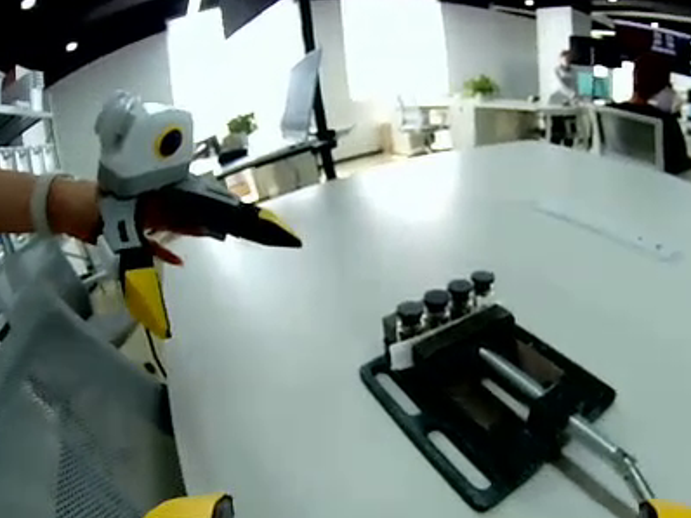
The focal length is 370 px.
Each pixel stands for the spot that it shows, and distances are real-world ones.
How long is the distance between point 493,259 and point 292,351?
257mm

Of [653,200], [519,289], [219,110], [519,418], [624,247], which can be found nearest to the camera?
[519,418]

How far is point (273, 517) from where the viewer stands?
0.611ft

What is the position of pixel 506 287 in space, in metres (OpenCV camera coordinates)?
(0.166, 0.027, 0.357)

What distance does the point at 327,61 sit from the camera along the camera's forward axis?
14.605 feet

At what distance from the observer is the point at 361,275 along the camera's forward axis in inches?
17.18

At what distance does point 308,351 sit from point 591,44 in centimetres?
433.4

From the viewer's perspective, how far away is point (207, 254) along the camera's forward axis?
629 mm

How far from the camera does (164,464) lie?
0.256 metres

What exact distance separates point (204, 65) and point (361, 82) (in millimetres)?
2132

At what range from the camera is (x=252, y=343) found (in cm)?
35.9

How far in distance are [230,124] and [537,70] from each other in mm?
5439

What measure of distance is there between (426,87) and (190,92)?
3.292 metres

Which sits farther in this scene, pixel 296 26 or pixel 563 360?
pixel 296 26

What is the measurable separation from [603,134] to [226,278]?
2.186 metres

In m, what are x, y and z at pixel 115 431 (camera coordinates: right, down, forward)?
(-0.200, 0.125, 0.240)

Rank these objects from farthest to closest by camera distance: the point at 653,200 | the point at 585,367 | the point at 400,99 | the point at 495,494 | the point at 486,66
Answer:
the point at 486,66 → the point at 400,99 → the point at 653,200 → the point at 585,367 → the point at 495,494

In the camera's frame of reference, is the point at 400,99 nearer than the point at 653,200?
No

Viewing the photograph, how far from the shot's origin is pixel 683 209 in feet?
1.649

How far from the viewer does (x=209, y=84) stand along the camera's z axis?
3.830m

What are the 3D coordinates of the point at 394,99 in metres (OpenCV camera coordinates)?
(0.600, -2.328, 4.999)

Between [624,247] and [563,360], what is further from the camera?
[624,247]

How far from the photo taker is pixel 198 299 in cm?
47.5
